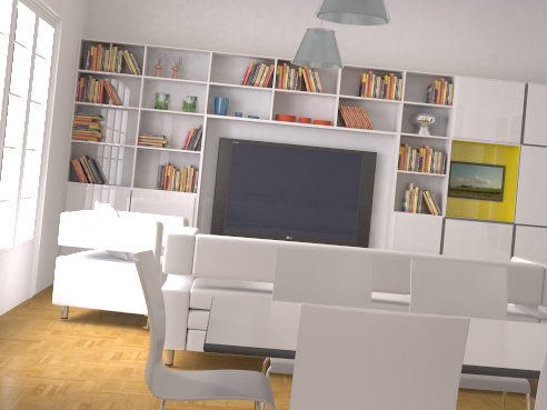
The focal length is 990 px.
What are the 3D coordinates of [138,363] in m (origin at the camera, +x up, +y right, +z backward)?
(-1.00, -0.86, -6.35)

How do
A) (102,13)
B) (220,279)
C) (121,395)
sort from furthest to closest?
(102,13), (220,279), (121,395)

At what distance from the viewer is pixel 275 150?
10.3m

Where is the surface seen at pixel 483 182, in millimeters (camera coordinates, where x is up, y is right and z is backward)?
(238, 2231, -10450)

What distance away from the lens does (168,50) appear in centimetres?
1025

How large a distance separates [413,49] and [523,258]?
4080 mm

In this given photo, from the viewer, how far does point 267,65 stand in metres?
10.3

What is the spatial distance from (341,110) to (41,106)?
3130 millimetres

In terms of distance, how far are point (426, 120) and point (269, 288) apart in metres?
4.18

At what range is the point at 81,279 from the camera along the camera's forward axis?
7.63 meters

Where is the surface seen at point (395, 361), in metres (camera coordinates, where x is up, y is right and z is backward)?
(-0.43, 0.34, -2.77)

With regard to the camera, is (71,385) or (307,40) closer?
(71,385)

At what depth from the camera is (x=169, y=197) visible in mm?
10039

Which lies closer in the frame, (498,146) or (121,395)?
(121,395)

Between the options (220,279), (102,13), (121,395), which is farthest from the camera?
(102,13)

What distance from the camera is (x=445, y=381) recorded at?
9.22ft

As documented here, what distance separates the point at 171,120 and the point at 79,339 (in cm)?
378

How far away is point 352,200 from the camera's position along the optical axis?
10.3 meters

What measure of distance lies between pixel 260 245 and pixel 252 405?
113 centimetres

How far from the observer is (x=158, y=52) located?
1028cm

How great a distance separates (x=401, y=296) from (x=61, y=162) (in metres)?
4.22

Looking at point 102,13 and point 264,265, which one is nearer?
point 264,265

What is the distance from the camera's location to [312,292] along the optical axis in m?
4.75
